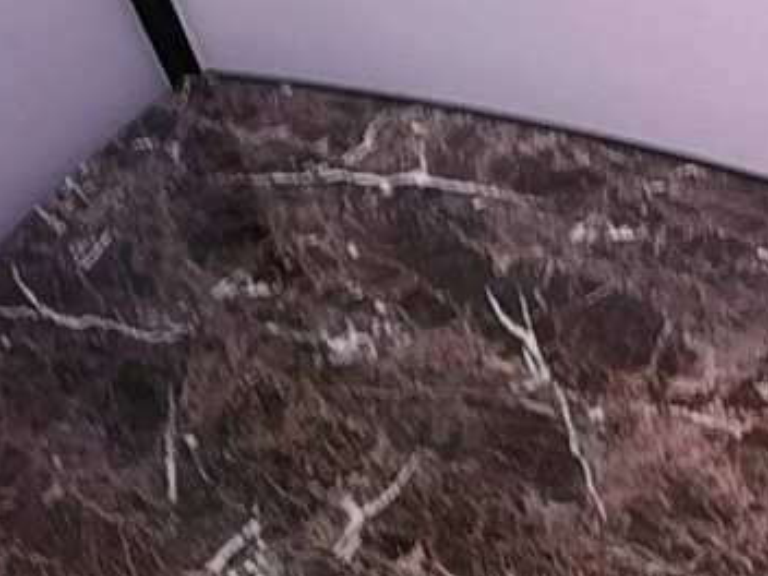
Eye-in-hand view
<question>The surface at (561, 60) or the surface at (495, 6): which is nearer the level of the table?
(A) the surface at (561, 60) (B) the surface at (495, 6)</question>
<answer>A</answer>
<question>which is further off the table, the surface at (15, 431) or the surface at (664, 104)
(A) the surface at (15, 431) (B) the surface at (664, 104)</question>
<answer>B</answer>
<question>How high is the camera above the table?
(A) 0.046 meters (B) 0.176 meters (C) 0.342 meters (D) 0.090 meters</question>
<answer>C</answer>
